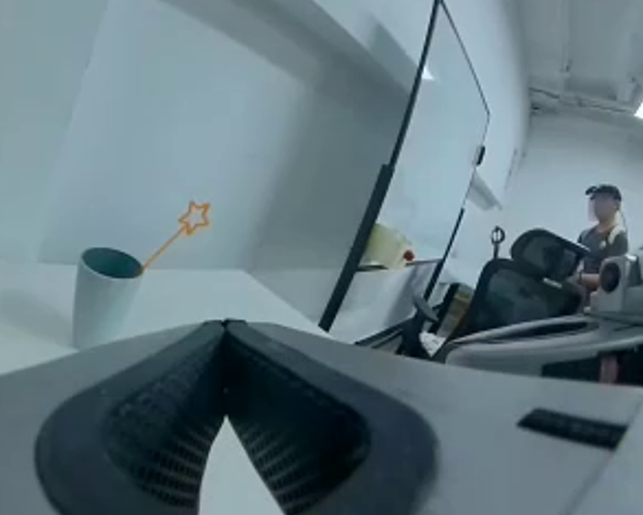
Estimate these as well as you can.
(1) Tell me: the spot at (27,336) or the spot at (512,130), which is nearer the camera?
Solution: Pretty sure it's the spot at (27,336).
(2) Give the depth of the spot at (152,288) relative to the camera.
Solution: I'd say 55.9 centimetres.
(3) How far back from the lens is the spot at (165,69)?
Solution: It's about 59.8 centimetres away.
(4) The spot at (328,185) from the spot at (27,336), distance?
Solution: The distance is about 113.2 centimetres.
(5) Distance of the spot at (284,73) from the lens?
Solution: 87.9 centimetres from the camera.
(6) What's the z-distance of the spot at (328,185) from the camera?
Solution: 129.9 centimetres.
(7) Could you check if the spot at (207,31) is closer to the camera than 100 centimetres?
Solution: Yes
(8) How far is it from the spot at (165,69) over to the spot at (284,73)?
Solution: It's about 39.3 centimetres.
